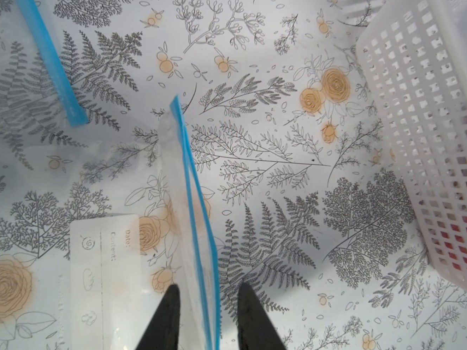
[request] Suppose you drive the end effector forward by 250 mm. Would you still come up short of the basket at 448,47?
[reply] no
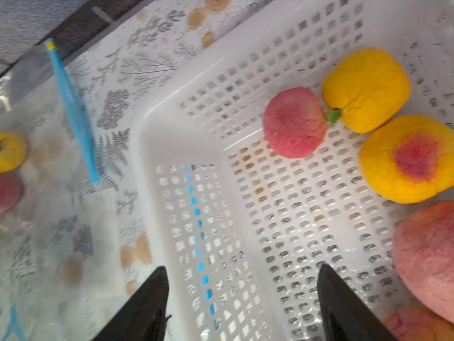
[request] Suppose you drive the end effector forward by 85 mm. Would you still come up short of the basket at 251,216?
[reply] yes
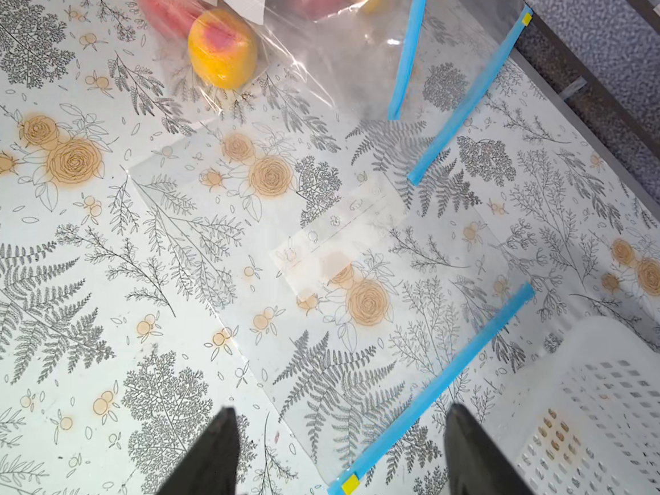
[request] Suppose you drive the end effector forward by 500 mm. Would you still come up short of the peach at 221,37?
[reply] no
